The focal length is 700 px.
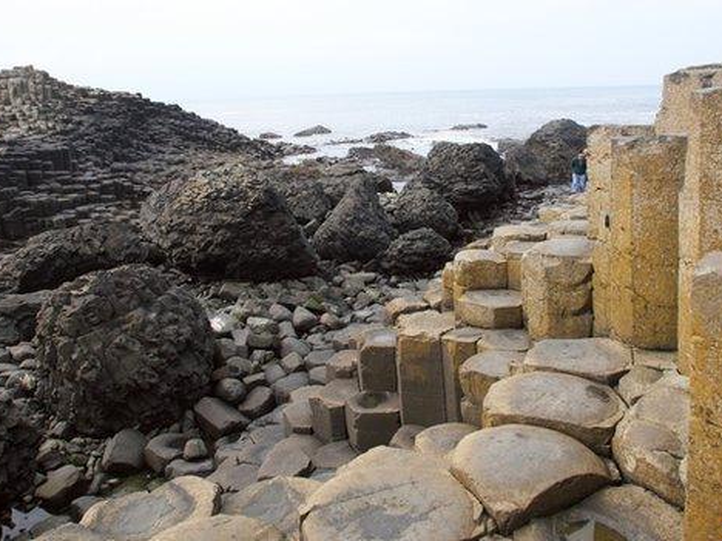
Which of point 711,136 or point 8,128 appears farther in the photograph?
point 8,128

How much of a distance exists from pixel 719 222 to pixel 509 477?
160cm

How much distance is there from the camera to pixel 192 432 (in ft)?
22.3

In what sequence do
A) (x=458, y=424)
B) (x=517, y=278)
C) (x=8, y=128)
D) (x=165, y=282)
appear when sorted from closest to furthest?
(x=458, y=424), (x=517, y=278), (x=165, y=282), (x=8, y=128)

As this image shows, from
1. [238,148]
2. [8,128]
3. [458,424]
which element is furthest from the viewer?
[238,148]

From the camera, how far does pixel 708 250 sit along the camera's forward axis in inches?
138

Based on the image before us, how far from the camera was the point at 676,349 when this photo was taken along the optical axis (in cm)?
438

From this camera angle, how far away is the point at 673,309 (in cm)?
431

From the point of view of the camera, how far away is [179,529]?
3515 mm

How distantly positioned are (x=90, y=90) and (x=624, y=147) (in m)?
30.3

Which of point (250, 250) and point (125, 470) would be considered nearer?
point (125, 470)

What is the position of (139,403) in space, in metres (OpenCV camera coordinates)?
(-2.17, 1.30, 6.80)

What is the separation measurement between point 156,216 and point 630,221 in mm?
10604

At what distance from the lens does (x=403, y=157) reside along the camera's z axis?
3176 cm

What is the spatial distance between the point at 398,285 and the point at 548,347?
21.8ft

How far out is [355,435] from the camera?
19.7ft

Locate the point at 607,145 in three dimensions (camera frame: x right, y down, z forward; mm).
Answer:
(1658, -843, 4800)

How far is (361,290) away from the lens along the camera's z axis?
11.1m

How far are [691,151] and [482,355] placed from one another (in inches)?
85.5

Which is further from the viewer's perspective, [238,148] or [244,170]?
[238,148]

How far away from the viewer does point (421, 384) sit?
19.0 feet

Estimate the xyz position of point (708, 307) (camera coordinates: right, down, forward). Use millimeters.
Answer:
(1230, 131, 2531)

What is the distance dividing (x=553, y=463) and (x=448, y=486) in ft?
1.70
